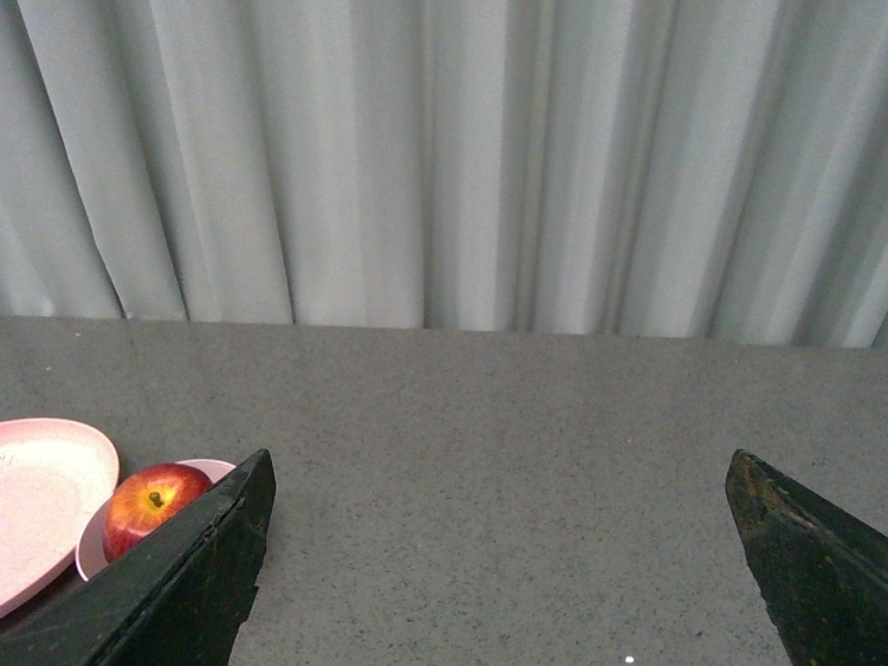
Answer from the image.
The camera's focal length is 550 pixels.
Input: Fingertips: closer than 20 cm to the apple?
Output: nope
